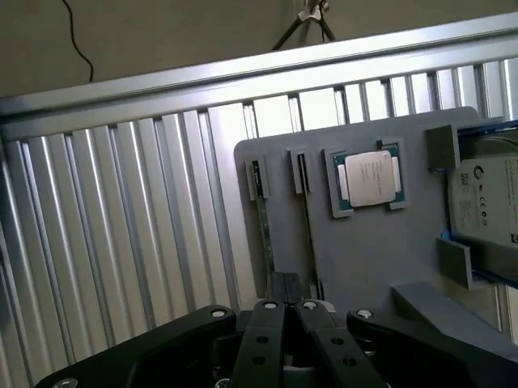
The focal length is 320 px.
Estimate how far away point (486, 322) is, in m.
0.19
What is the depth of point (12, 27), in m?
1.06
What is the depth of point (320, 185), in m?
0.27
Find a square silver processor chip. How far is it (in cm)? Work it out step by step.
Location: (369, 170)
Edges: (367, 153), (373, 203)
Span in the image = √((373 - 367)² + (203 - 153)²) = 50 px
True span ≈ 4.1 cm
Depth = focal length · true span / span in the image = 320 · 4.1 / 50 = 26.2 cm
